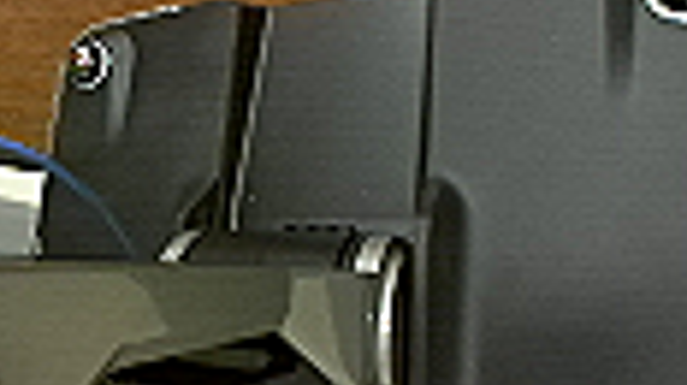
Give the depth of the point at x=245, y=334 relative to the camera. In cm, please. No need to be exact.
23

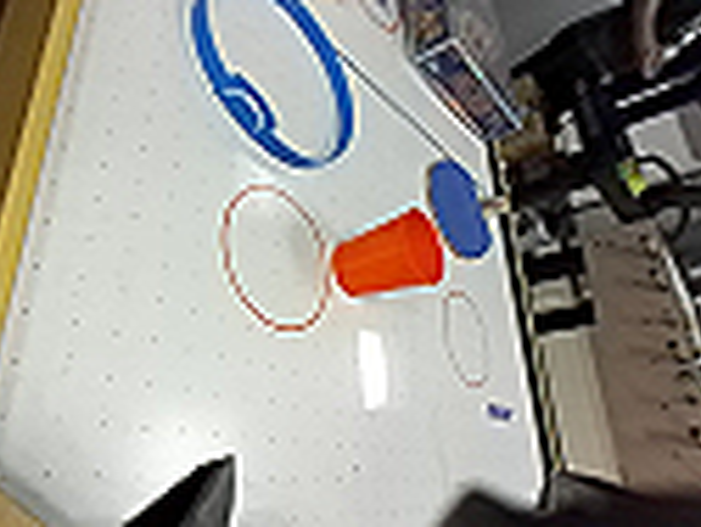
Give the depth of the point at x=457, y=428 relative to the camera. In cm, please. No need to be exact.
58

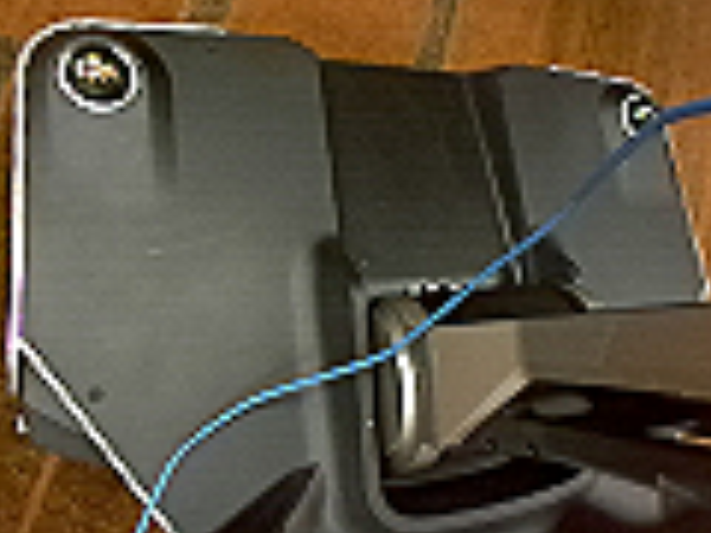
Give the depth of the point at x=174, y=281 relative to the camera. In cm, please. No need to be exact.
40

